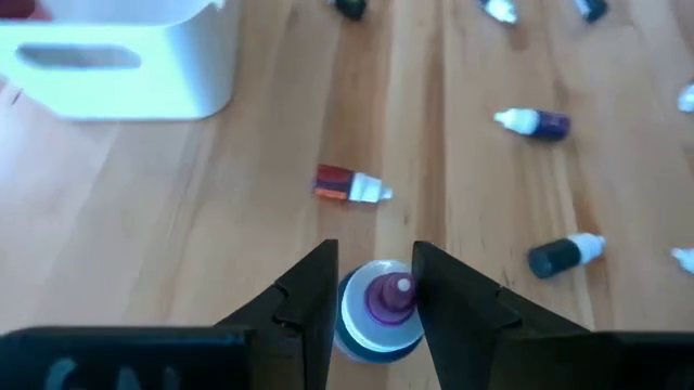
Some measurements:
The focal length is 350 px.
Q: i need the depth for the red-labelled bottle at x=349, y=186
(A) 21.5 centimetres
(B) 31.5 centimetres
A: A
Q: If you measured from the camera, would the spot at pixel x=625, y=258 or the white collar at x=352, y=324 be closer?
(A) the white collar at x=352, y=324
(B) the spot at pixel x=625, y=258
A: A
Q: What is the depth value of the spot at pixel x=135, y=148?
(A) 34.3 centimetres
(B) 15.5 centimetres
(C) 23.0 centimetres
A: C
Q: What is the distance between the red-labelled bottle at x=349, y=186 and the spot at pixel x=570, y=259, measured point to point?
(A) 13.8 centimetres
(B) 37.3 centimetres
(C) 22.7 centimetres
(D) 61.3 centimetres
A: A
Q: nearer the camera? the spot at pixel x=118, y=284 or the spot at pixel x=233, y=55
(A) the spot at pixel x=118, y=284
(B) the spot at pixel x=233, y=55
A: A
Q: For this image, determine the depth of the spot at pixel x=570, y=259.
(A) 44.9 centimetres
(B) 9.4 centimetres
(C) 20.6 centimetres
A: C
